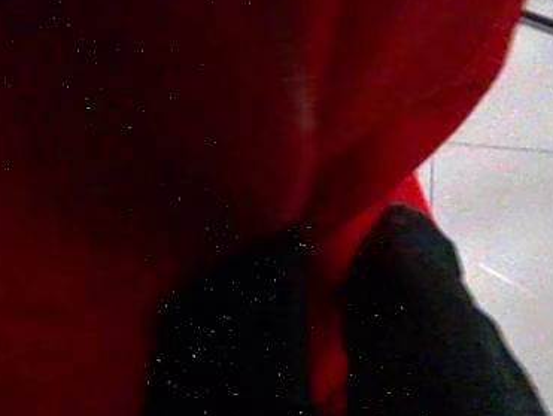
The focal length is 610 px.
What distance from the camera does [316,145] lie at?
0.07 m

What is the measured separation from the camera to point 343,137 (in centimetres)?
7.0

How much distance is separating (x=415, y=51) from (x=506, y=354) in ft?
0.11

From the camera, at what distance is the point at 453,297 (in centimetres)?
6.9

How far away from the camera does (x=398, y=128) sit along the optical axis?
0.239 feet

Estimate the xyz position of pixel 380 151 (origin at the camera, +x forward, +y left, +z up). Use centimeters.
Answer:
(7.4, -1.3, 0.7)

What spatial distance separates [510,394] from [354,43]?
0.04 meters

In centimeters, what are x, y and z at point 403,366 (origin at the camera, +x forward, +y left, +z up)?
(6.3, -1.3, -1.6)

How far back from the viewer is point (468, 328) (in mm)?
65

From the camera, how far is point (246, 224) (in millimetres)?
70

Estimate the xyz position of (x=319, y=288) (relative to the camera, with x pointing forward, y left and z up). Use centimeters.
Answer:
(8.1, -0.6, -1.1)

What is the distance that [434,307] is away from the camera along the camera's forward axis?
0.07m

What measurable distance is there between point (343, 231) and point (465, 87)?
0.078 ft

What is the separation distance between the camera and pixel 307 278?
0.07m

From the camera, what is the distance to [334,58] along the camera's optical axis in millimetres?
62
